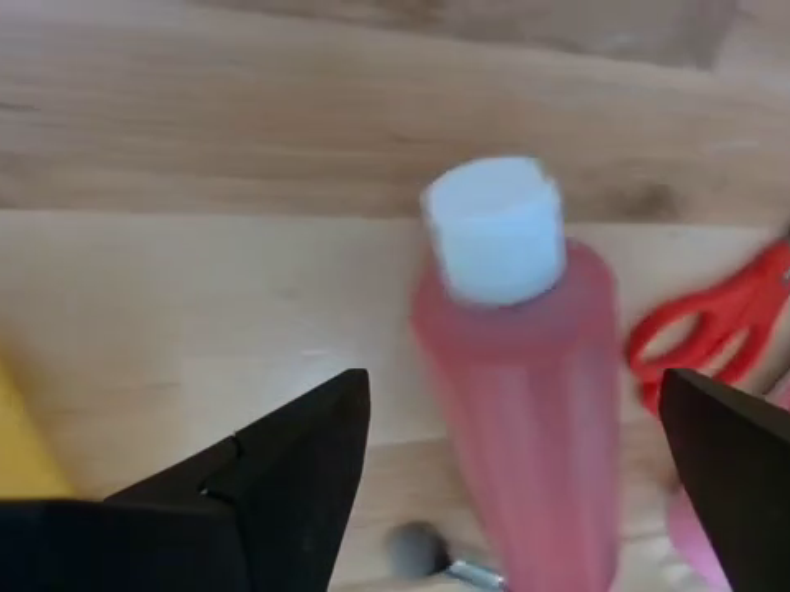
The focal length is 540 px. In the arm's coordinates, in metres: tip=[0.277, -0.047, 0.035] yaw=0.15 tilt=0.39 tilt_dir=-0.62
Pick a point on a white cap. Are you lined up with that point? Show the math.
White cap: at (492, 199)
Spot straight below the gripper: (519, 383)
Gap right in the picture ~ -0.001 m
Gap up in the picture ~ 0.035 m
Picture right, in the arm's axes = (cos(yaw), sin(yaw)) = (cos(0.15), sin(0.15)) = (0.989, 0.149)
Picture up, in the arm's axes = (-sin(yaw), cos(yaw)) = (-0.149, 0.989)
Move = gap right * picture right + gap up * picture up = -0.001 * (0.989, 0.149) + 0.035 * (-0.149, 0.989) = (-0.006, 0.034) m
Target = tip + move = (0.277, -0.047) + (-0.006, 0.034) = (0.271, -0.013) m
Distance to move = sqrt((-0.006)**2 + 0.034**2) = 0.035 m
Lined up (within 0.02 m)? 0.035 >= 0.02, so no
